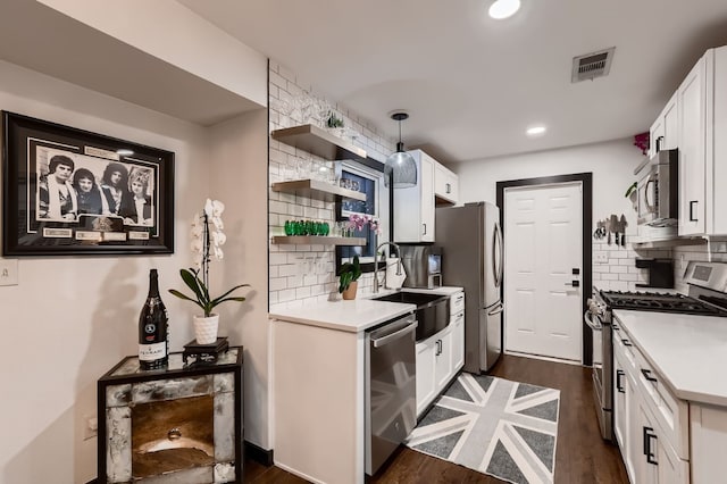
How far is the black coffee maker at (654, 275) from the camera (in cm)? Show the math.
Edge pixels: (635, 267), (674, 267)
Actual size ≈ 37.0 cm
Size in the image = 674 - 635 = 39 px
Focal length ≈ 330 px
Depth = focal length * actual size / size in the image = 330 * 37.0 / 39 = 313.1 cm
